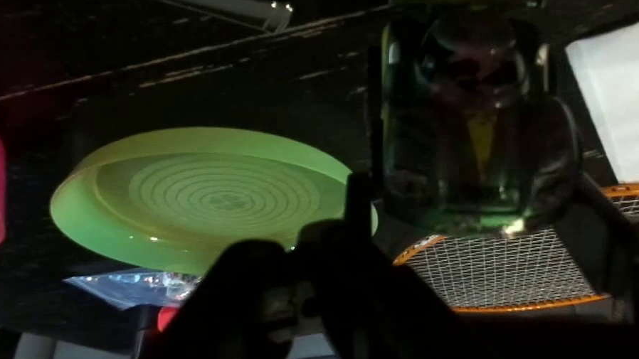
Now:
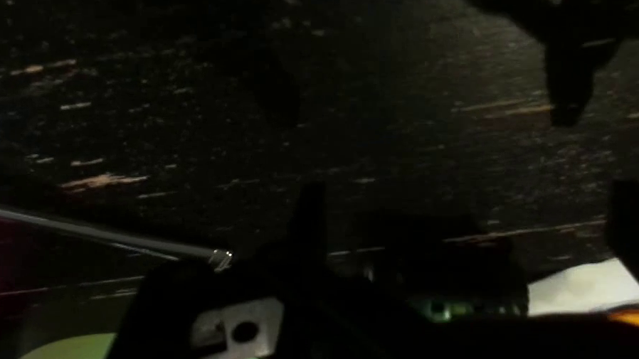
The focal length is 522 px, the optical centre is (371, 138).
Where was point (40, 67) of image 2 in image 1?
out of view
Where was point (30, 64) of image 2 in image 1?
out of view
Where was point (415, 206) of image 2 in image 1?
out of view
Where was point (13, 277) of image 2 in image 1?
[51, 64]
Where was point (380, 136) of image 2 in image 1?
out of view
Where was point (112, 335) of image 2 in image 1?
[169, 131]
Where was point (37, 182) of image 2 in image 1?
out of view
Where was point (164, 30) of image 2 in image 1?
out of view
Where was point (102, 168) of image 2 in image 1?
out of view
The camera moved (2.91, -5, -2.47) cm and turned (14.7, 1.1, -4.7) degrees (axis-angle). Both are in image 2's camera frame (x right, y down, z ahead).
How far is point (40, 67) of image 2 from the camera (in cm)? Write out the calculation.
Same point in image 1: out of view, so can't triangulate
Estimated depth ≈ 15.9 cm
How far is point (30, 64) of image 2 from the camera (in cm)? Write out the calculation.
Same point in image 1: out of view, so can't triangulate
Estimated depth ≈ 15.8 cm
